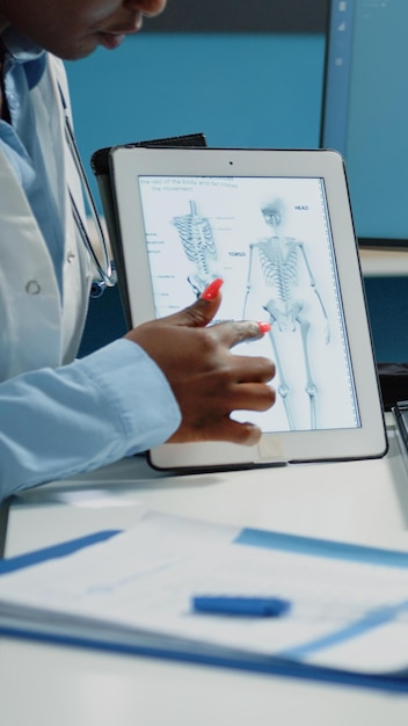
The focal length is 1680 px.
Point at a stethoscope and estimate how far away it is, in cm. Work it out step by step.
Pixel: (82, 230)
Endpoints: (59, 88), (103, 290)
Size in pixels = √((103 − 59)² + (290 − 88)²) = 207 px
Actual size ≈ 17.8 cm
Distance = focal length × actual size / size in pixels = 1680 × 17.8 / 207 = 144.5 cm
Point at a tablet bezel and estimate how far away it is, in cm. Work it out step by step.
Pixel: (347, 281)
Endpoints: (191, 149), (330, 459)
Size in pixels = √((330 − 191)² + (459 − 149)²) = 340 px
Actual size ≈ 26.8 cm
Distance = focal length × actual size / size in pixels = 1680 × 26.8 / 340 = 132.4 cm
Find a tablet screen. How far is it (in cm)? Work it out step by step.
Pixel: (261, 282)
Endpoints: (189, 175), (356, 426)
Size in pixels = √((356 − 189)² + (426 − 175)²) = 301 px
Actual size ≈ 23.7 cm
Distance = focal length × actual size / size in pixels = 1680 × 23.7 / 301 = 132.3 cm
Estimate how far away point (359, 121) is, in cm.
199.5
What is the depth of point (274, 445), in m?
1.294
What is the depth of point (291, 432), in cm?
130.3
